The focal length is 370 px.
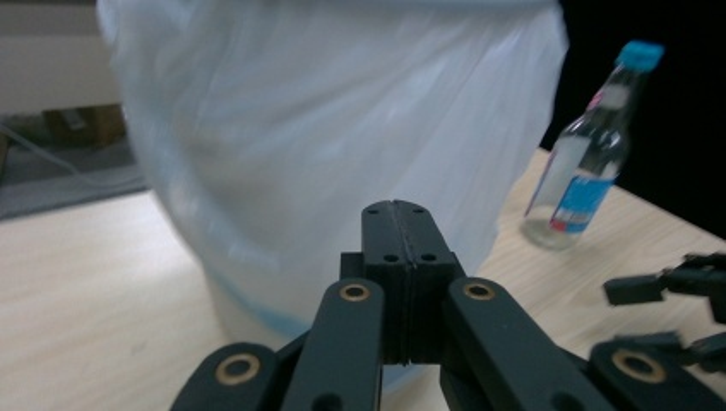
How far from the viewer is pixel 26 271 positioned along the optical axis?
305mm

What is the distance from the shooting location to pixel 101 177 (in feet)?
4.897

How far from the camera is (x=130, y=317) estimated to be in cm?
28.3

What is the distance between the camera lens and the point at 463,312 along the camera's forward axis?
65mm

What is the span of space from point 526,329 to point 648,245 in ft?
1.628

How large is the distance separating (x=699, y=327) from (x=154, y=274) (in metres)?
0.497

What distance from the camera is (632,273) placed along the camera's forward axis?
39.8 cm

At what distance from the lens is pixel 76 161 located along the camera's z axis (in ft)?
5.101

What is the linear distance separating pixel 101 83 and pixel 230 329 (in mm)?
1378

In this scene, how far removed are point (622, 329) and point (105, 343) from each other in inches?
16.78

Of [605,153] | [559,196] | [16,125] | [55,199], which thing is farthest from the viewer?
[16,125]

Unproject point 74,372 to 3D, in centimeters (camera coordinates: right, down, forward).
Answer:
(-19.2, 11.1, 24.6)

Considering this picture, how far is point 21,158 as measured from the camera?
1.521m

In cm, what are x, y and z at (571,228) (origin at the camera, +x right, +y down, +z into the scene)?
(21.8, 2.4, 38.8)

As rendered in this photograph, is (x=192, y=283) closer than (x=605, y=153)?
Yes

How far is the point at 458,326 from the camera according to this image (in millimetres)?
67

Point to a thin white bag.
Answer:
(326,146)

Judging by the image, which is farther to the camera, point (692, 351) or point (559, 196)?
point (559, 196)
